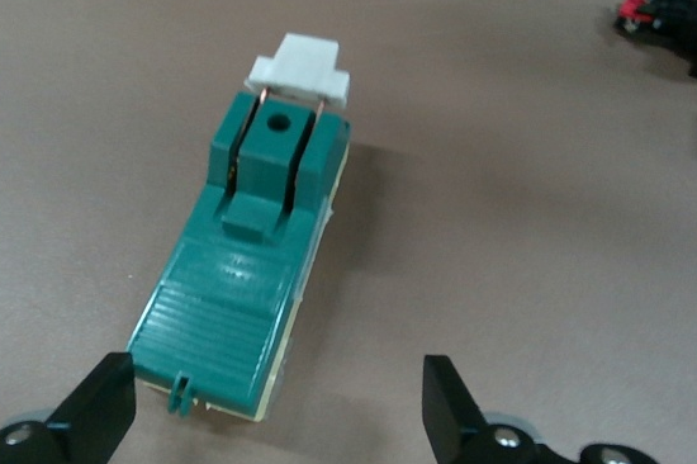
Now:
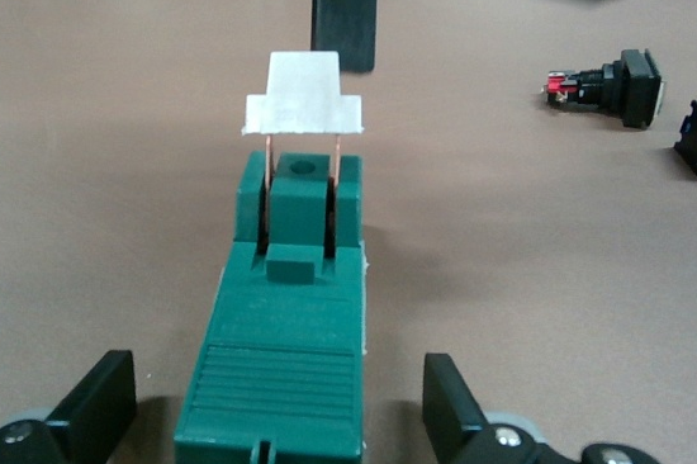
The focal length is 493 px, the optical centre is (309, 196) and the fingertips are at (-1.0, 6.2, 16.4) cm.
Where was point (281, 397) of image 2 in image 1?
[204, 344]
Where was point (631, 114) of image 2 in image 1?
out of view
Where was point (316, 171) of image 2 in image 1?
[290, 128]
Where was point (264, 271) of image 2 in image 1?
[221, 225]
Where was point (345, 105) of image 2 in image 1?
[334, 77]
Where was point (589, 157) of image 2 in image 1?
[623, 112]
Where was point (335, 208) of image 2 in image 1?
[297, 172]
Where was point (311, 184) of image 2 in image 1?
[279, 146]
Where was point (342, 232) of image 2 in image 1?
[301, 194]
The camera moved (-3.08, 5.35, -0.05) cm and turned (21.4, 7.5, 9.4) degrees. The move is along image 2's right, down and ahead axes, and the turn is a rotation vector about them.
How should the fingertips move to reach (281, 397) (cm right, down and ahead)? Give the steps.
In image 1: (204, 344)
Lens distortion: small
With the camera's turn undone = (204, 344) rotated by (-21.4, -7.5, -9.4) degrees = (152, 622)
Shift in y = 622 - 397 = 225 px
Pixels from centre = 622 - 196 = 426 px
Depth = (focal length × move down - pixels from centre × move ahead) / shift = (493 × 5.35 - 426 × (-0.05)) / 225 = (2637.55 - (-21.3)) / 225 = 2658.85 / 225 = 11.8 cm
Right of the camera = (x - centre x) × depth / focal length = (281 - 309) × 11.8 / 493 = -0.7 cm
Down from the camera = (y - centre y) × depth / focal length = (397 - 196) × 11.8 / 493 = 4.8 cm
From the fingertips = (right, down, depth) - fingertips = (-0.7, 4.8, 11.8) - (-1.0, 6.2, 16.4) = (0.3, -1.4, -4.6) cm
If I closed now, would that point be between the fingertips? maybe
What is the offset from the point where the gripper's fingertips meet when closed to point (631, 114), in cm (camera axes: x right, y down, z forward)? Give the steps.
In image 1: out of view, so can't triangulate
Depth by eye ≈ 29.7 cm
Right of the camera ≈ 19.7 cm
Down from the camera ≈ -5.0 cm
From the fingertips = (right, down, depth) - fingertips = (19.7, -5.0, 29.7) - (-1.0, 6.2, 16.4) = (20.7, -11.2, 13.3) cm
If I closed now, would that point be between the fingertips? no
